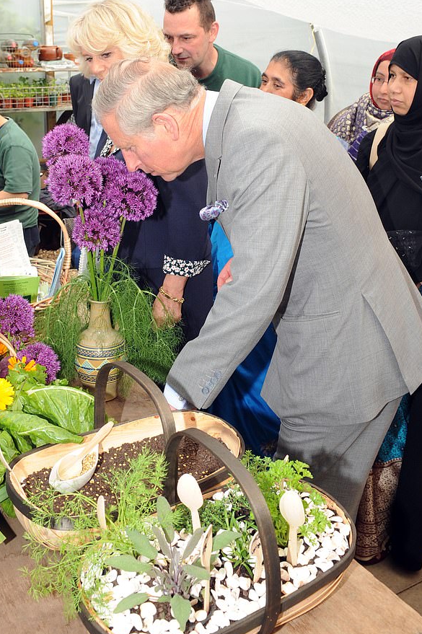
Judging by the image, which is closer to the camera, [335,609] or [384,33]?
[335,609]

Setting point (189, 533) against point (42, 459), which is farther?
point (42, 459)

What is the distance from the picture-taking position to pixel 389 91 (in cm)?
220

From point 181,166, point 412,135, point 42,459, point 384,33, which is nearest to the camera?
point 42,459

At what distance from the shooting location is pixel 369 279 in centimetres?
143

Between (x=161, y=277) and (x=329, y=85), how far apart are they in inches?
165

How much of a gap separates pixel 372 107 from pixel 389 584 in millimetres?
2324

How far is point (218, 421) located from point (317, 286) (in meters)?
0.38

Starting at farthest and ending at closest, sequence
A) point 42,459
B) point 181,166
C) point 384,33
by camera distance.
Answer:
point 384,33, point 181,166, point 42,459

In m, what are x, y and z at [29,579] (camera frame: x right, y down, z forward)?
(-0.30, 0.44, 1.04)

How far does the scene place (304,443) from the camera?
5.26ft

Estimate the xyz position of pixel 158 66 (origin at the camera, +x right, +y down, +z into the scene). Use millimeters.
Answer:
(-108, -515, 1303)

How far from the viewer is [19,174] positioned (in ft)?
11.3

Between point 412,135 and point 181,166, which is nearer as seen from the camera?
point 181,166

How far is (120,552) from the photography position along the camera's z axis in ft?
2.94

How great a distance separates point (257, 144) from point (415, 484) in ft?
4.86

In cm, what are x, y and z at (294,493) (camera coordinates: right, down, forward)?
(12, 26, 91)

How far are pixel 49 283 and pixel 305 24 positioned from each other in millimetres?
4699

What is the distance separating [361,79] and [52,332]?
4527 millimetres

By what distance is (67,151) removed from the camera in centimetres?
154

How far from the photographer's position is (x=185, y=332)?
6.88 ft

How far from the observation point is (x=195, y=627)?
32.3 inches

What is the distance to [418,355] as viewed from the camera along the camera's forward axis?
157 centimetres
